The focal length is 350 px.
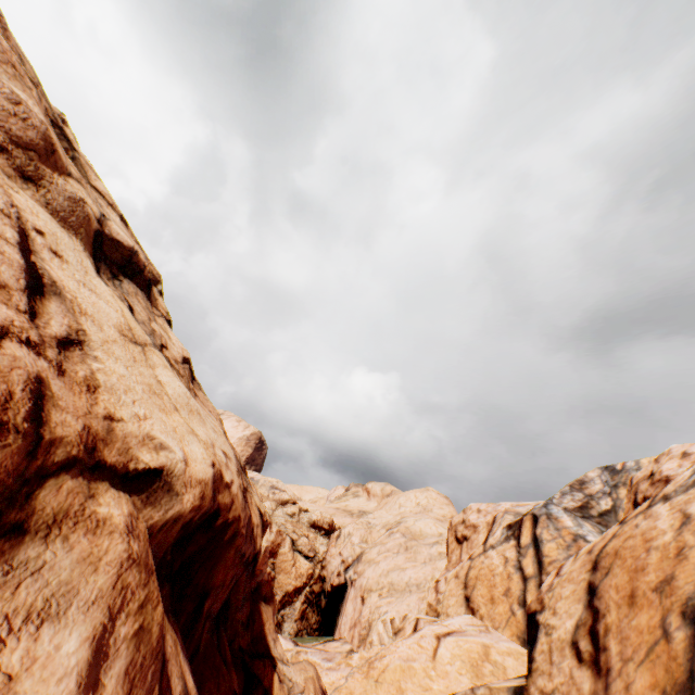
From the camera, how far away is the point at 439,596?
2112 cm

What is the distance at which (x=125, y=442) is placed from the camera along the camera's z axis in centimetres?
468

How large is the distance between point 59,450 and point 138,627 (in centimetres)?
206

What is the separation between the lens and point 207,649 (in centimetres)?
720

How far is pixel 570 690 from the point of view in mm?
7945

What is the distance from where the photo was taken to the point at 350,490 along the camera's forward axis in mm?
62156

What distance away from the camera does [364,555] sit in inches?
1145

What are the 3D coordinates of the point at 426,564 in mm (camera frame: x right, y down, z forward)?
(5905, 16248, 26062)

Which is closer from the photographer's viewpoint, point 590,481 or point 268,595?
point 268,595

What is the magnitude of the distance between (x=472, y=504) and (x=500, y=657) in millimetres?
12378

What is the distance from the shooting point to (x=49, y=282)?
15.6 feet

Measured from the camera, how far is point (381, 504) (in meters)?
45.7

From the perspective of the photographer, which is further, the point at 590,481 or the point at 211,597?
the point at 590,481

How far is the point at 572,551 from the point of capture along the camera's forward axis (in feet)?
50.6

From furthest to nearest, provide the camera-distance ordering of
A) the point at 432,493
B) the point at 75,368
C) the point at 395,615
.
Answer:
the point at 432,493 → the point at 395,615 → the point at 75,368

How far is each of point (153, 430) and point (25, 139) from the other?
18.4ft

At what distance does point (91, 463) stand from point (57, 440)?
58 centimetres

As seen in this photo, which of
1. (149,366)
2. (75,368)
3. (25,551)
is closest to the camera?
(25,551)

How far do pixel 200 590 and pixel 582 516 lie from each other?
18597 millimetres

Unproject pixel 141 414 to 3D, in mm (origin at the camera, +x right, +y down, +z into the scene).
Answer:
(-3079, 999, 5199)

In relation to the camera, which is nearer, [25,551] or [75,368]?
[25,551]

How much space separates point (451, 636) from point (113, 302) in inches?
772

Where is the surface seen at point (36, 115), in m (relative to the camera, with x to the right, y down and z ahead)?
(-5.67, -4.22, 6.33)
